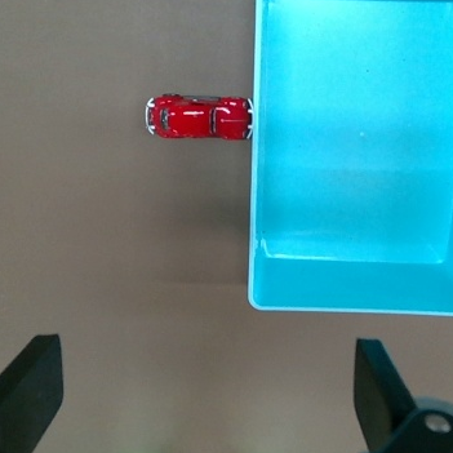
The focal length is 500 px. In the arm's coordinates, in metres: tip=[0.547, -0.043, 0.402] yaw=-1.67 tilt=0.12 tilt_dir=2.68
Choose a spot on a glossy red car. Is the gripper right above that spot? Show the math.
Glossy red car: pixel (172, 115)
Where the gripper would land: (247, 141)
Gap right in the picture ~ -0.077 m
Gap up in the picture ~ 0.034 m
Picture right, in the arm's axes = (cos(yaw), sin(yaw)) = (cos(-1.67), sin(-1.67)) = (-0.099, -0.995)
Picture up, in the arm's axes = (-sin(yaw), cos(yaw)) = (0.995, -0.099)
Move = gap right * picture right + gap up * picture up = -0.077 * (-0.099, -0.995) + 0.034 * (0.995, -0.099) = (0.041, 0.073) m
Target = tip + move = (0.547, -0.043) + (0.041, 0.073) = (0.588, 0.030) m
Length of the move = sqrt(0.041**2 + 0.073**2) = 0.084 m
Lined up (within 0.02 m)? 0.084 >= 0.02, so no
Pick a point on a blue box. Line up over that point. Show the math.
Blue box: pixel (392, 74)
Where the gripper would land: (247, 141)
Gap right in the picture ~ 0.159 m
Gap up in the picture ~ 0.072 m
Picture right, in the arm's axes = (cos(yaw), sin(yaw)) = (cos(-1.67), sin(-1.67)) = (-0.099, -0.995)
Picture up, in the arm's axes = (-sin(yaw), cos(yaw)) = (0.995, -0.099)
Move = gap right * picture right + gap up * picture up = 0.159 * (-0.099, -0.995) + 0.072 * (0.995, -0.099) = (0.056, -0.165) m
Target = tip + move = (0.547, -0.043) + (0.056, -0.165) = (0.603, -0.208) m
Length of the move = sqrt(0.056**2 + (-0.165)**2) = 0.174 m
Already lined up (within 0.02 m)? 0.174 >= 0.02, so no
